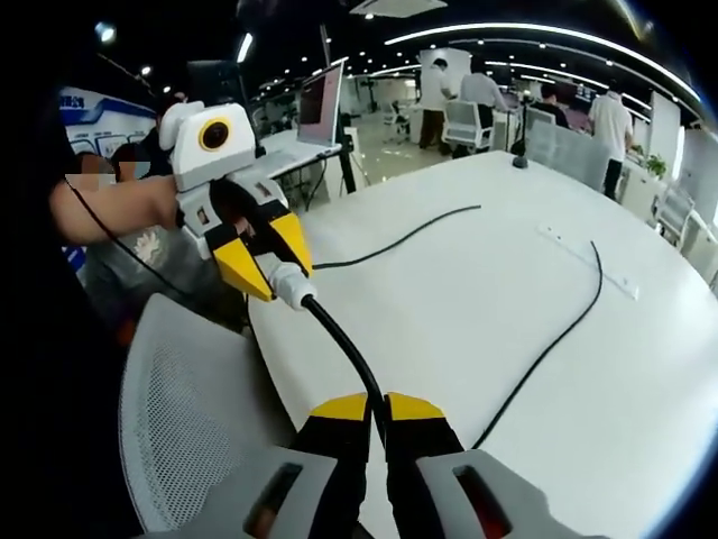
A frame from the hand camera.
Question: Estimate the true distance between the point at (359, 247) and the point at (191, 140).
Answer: The real-world distance between the point at (359, 247) and the point at (191, 140) is approximately 36.0 centimetres.

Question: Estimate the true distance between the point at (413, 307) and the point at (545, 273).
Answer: The real-world distance between the point at (413, 307) and the point at (545, 273) is approximately 25.5 centimetres.

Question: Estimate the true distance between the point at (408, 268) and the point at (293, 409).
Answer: The real-world distance between the point at (408, 268) and the point at (293, 409) is approximately 27.8 centimetres.

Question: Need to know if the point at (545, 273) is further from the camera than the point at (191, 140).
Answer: yes

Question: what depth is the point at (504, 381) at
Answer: In camera coordinates, the point at (504, 381) has a depth of 23.1 centimetres.

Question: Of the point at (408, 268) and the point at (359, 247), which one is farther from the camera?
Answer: Of the point at (359, 247) and the point at (408, 268), the one with the larger depth is the point at (359, 247).

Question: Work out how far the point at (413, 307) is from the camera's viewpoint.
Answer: The camera sees the point at (413, 307) at a depth of 33.6 centimetres.

